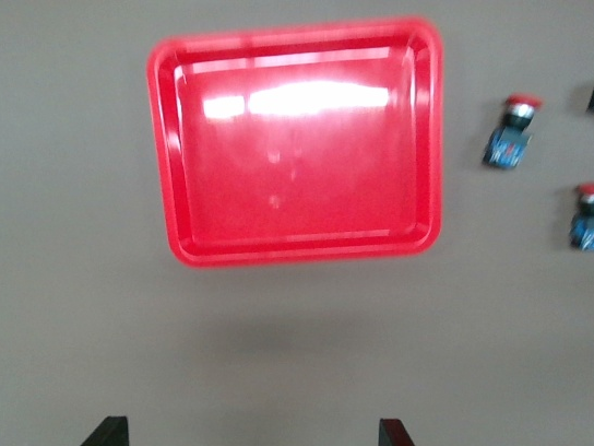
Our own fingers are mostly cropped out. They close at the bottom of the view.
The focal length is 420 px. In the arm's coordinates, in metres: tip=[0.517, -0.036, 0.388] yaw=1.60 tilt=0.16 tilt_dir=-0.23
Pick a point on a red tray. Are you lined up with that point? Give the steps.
Red tray: at (298, 133)
Going straight down, the gripper lands at: (286, 241)
Offset right in the picture ≈ 0.017 m
Offset up in the picture ≈ 0.132 m
Picture right, in the arm's axes = (cos(yaw), sin(yaw)) = (cos(1.60), sin(1.60)) = (-0.029, 1.000)
Picture up, in the arm's axes = (-sin(yaw), cos(yaw)) = (-1.000, -0.029)
Move = offset right * picture right + offset up * picture up = 0.017 * (-0.029, 1.000) + 0.132 * (-1.000, -0.029) = (-0.132, 0.013) m
Goal = tip + move = (0.517, -0.036) + (-0.132, 0.013) = (0.385, -0.023) m
Length of the move = sqrt((-0.132)^2 + 0.013^2) = 0.133 m
Lined up (within 0.02 m)? 0.133 >= 0.02, so no
